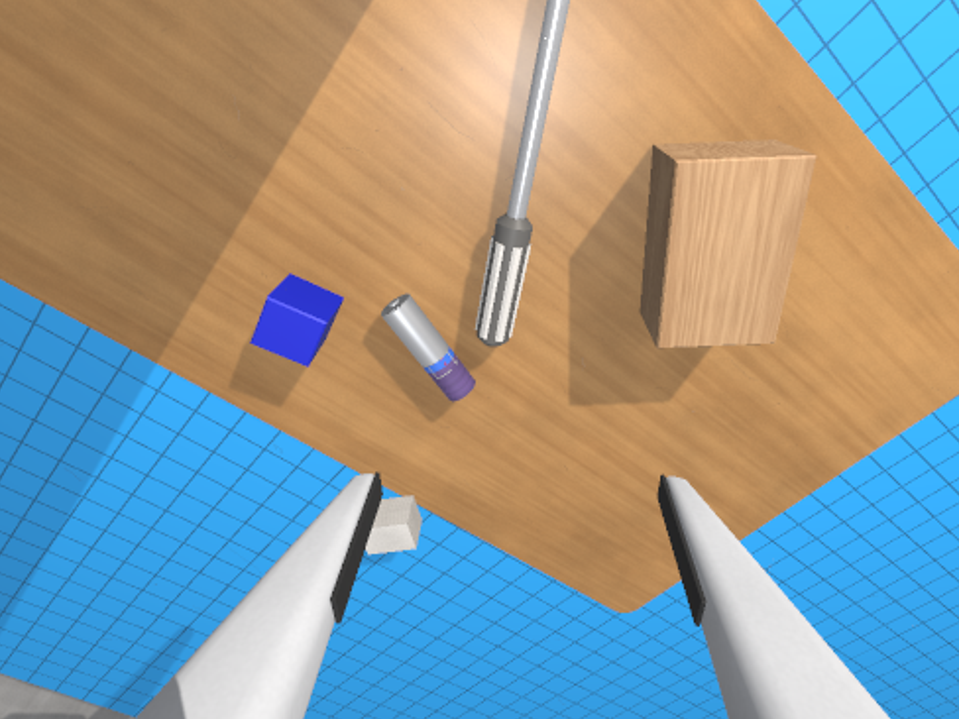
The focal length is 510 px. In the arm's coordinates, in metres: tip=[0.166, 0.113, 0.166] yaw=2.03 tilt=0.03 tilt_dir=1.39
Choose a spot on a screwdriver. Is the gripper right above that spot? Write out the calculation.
Screwdriver: pixel (515, 224)
Where the gripper would land: (517, 267)
Offset right in the image ≈ -0.001 m
Offset up in the image ≈ 0.016 m
Image right, in the arm's axes = (cos(yaw), sin(yaw)) = (cos(2.03), sin(2.03)) = (-0.443, 0.896)
Image up, in the arm's axes = (-sin(yaw), cos(yaw)) = (-0.896, -0.443)
Move = offset right × image right + offset up × image up = -0.001 × (-0.443, 0.896) + 0.016 × (-0.896, -0.443) = (-0.014, -0.008) m
Target = tip + move = (0.166, 0.113) + (-0.014, -0.008) = (0.152, 0.105) m
Length of the move = √((-0.014)² + (-0.008)²) = 0.016 m
Lined up (within 0.02 m)? 0.016 < 0.02, so yes
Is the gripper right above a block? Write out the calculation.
Block: pixel (722, 240)
Where the gripper would land: (517, 267)
Offset right in the image ≈ 0.070 m
Offset up in the image ≈ 0.017 m
Image right, in the arm's axes = (cos(yaw), sin(yaw)) = (cos(2.03), sin(2.03)) = (-0.443, 0.896)
Image up, in the arm's axes = (-sin(yaw), cos(yaw)) = (-0.896, -0.443)
Move = offset right × image right + offset up × image up = 0.070 × (-0.443, 0.896) + 0.017 × (-0.896, -0.443) = (-0.046, 0.055) m
Target = tip + move = (0.166, 0.113) + (-0.046, 0.055) = (0.120, 0.168) m
Length of the move = √((-0.046)² + 0.055²) = 0.072 m
Lined up (within 0.02 m)? 0.072 ≥ 0.02, so no
